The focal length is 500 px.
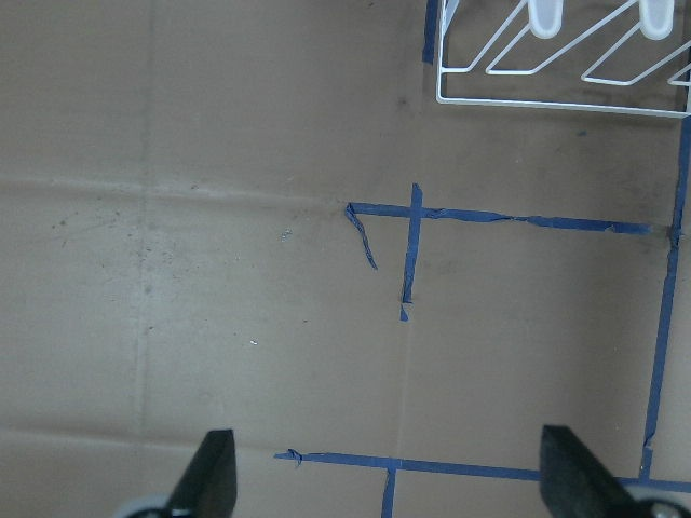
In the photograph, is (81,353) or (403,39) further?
(81,353)

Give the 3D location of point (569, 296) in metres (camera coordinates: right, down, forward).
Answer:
(0.207, 0.035, 0.469)

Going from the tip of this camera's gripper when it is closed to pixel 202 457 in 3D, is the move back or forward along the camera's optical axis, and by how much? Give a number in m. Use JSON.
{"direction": "back", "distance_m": 0.033}

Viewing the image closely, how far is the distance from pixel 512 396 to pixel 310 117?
0.324 meters

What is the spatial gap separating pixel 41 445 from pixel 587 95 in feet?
2.029

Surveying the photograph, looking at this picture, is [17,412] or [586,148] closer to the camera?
[586,148]

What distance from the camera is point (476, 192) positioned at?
0.464 metres

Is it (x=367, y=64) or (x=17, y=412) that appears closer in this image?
(x=367, y=64)

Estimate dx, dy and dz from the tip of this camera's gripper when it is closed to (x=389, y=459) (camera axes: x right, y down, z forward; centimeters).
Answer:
(2.8, 13.6, 32.5)

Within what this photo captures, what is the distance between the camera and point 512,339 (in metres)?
0.474

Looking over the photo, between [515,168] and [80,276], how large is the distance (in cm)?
42.2

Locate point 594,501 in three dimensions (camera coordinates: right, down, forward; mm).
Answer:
(56, 55, 113)

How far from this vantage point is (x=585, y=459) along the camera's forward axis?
4.84 inches

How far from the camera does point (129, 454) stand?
0.492 meters

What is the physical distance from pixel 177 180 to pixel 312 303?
0.561 feet

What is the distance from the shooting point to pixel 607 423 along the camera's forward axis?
1.566 ft

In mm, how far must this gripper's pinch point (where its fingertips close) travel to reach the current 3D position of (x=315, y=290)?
319

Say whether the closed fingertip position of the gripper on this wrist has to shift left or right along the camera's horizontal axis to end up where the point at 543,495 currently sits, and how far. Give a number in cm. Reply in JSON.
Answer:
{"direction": "right", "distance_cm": 4.4}

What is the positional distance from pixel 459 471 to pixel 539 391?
10.9cm

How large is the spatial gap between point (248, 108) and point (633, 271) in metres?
0.387

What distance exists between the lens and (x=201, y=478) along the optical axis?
0.118m

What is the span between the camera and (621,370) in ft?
1.553

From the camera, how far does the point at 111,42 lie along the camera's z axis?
46.1 centimetres

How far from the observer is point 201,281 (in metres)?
0.477

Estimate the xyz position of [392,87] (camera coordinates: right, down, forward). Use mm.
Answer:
(41, -156, 459)
